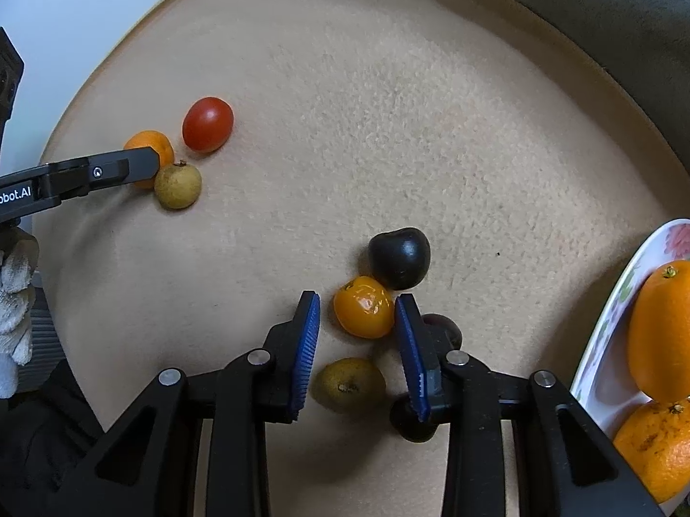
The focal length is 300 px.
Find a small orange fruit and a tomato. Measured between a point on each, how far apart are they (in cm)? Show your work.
Small orange fruit: pixel (364, 308), depth: about 11.6 cm
Tomato: pixel (208, 123), depth: about 14.1 cm
Difference across the image: about 12.2 cm
Depth difference = 14.1 - 11.6 = 2.5 cm
Total distance = sqrt(difference across the image^2 + depth difference^2) = sqrt(12.2^2 + 2.5^2) = 12.5 cm
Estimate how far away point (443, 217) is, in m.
0.14
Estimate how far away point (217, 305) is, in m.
0.14
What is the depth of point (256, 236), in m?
0.15
